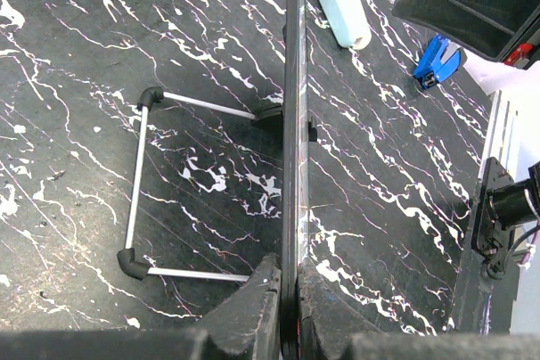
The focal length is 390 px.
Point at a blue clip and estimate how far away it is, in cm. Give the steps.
Pixel: (444, 58)
Endpoints: (425, 51), (450, 76)
Apparent span = sqrt((450 - 425)**2 + (76 - 51)**2) = 35 px
True span ~ 5.5 cm
Distance from the camera = focal length * true span / apparent span = 390 * 5.5 / 35 = 61.3 cm
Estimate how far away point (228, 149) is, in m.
0.35
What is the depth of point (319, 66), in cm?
46.0
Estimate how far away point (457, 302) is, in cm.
48.2
